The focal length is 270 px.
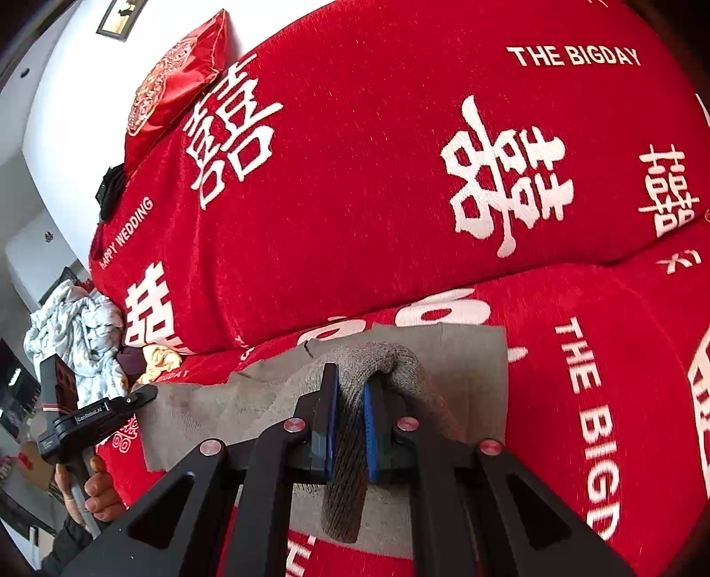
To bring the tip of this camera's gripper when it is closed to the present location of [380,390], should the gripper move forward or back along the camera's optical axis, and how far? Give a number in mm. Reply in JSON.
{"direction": "back", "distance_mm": 32}

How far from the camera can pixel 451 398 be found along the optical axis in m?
0.24

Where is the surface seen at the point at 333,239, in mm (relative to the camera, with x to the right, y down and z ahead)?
(-20, -88, 375)

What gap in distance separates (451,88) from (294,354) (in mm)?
466

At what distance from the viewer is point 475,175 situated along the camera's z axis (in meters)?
0.28

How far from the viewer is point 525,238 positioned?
0.30 m

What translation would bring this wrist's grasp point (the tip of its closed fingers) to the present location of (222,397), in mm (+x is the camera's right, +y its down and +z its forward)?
(-117, 50, 93)

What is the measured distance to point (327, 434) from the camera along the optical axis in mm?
75

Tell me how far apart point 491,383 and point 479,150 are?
0.881 feet

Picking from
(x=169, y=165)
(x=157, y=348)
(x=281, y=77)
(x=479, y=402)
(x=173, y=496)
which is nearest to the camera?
(x=173, y=496)

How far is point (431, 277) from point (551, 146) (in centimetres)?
26.0

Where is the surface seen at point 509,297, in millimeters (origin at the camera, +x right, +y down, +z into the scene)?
(220, -8, 328)

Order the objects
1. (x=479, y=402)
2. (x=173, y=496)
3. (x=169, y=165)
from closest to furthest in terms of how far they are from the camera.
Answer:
(x=173, y=496)
(x=479, y=402)
(x=169, y=165)

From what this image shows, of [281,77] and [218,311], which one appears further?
[218,311]

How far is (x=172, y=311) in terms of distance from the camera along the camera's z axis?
587 millimetres

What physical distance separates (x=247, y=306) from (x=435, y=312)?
1.103 feet

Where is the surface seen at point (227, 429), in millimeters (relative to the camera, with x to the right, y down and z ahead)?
(-100, 104, 193)

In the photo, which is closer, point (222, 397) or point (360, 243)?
point (222, 397)

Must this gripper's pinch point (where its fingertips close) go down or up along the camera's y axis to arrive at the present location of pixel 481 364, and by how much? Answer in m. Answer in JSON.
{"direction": "down", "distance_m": 0.027}

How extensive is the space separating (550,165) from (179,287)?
738 millimetres

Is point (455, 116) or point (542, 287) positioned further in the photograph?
point (542, 287)

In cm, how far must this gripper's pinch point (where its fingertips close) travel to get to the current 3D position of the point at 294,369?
30.9

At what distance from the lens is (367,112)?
292 millimetres

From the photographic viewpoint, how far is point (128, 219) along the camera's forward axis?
1.744ft

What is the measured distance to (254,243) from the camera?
422 mm

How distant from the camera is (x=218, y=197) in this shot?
0.42m

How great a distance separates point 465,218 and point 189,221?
0.51 metres
